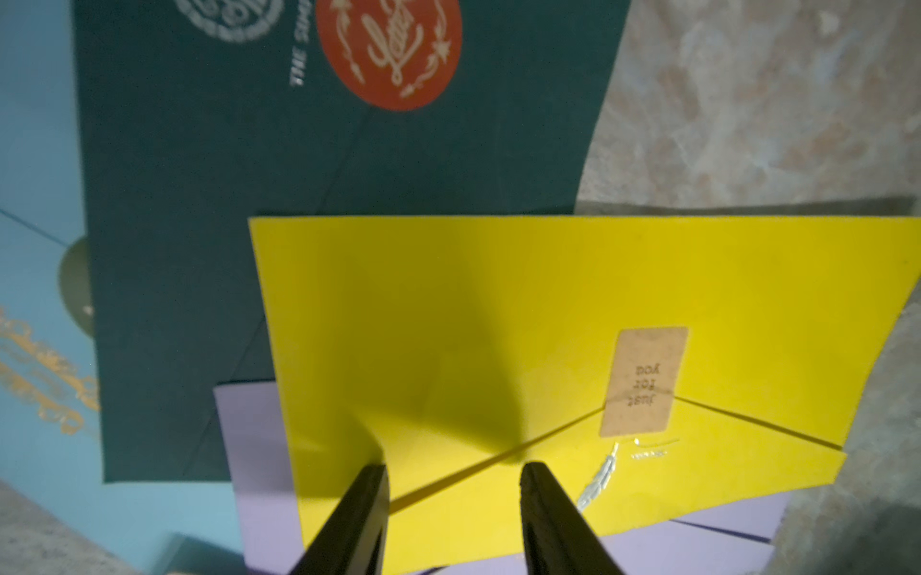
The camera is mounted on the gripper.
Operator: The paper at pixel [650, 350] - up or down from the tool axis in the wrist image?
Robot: up
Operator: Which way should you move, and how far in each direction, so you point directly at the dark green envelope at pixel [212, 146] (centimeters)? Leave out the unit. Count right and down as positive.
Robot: -5.4, -8.3
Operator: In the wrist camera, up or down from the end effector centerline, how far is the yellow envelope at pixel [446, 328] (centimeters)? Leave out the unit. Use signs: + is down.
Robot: -4.0
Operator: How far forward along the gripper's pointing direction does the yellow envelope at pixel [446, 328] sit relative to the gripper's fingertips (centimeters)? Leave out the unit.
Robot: 1.2
